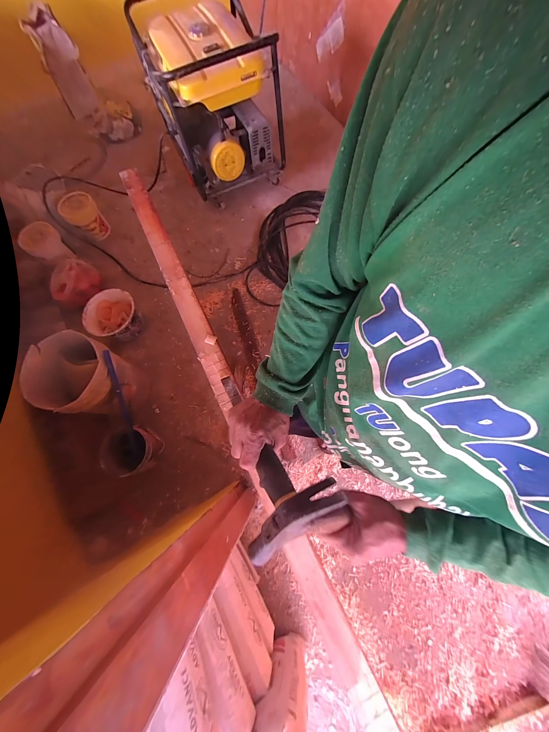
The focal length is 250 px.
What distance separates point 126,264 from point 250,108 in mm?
1093

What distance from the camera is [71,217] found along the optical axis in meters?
1.44

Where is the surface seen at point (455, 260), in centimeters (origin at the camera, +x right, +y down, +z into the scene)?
(9.4, -5.5, 12.9)

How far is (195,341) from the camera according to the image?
488 millimetres

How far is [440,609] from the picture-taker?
1071 millimetres

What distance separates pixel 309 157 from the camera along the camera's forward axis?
163.5cm

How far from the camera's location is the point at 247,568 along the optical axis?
1033 millimetres

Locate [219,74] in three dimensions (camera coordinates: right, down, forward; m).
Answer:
(-0.233, -1.242, 1.055)

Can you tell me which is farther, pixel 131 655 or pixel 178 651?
pixel 178 651

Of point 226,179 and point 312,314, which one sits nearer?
point 312,314

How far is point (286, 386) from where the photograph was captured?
350 mm

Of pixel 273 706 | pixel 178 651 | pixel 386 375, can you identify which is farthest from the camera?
pixel 273 706

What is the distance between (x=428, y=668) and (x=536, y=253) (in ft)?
5.40

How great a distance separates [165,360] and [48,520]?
0.87 m

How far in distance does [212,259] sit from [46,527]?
1.57 m

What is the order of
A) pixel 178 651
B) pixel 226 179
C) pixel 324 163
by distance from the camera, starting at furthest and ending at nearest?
pixel 324 163 → pixel 226 179 → pixel 178 651

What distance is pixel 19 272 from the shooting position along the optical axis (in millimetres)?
1434

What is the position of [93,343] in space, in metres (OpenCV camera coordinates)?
(-0.721, -0.090, 0.985)

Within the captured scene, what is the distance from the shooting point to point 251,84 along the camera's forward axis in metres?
1.15

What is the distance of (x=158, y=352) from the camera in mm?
1363

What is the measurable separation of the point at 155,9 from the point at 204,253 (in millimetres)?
1014

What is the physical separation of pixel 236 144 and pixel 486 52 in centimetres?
172.0

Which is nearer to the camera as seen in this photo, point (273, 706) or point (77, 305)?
point (273, 706)
